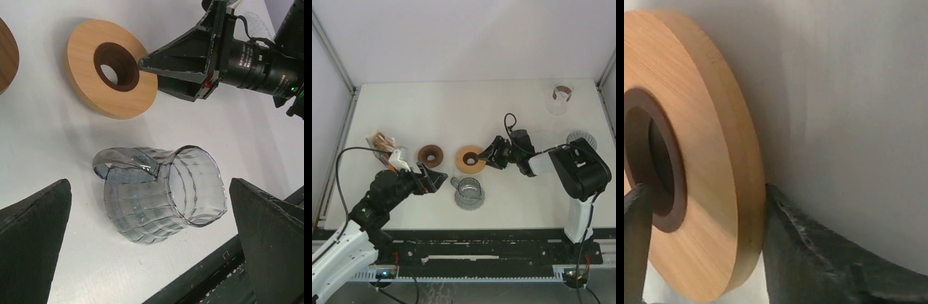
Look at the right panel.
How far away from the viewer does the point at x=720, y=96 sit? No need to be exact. That's 12cm.
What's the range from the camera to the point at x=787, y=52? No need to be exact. It's 13cm away.
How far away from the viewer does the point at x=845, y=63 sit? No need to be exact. It's about 11cm away.
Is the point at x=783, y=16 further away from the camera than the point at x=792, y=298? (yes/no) yes
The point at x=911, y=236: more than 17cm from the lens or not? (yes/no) no
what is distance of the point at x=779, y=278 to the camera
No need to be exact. It's about 12cm away.
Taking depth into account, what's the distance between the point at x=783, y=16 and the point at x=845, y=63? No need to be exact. Roughly 3cm.
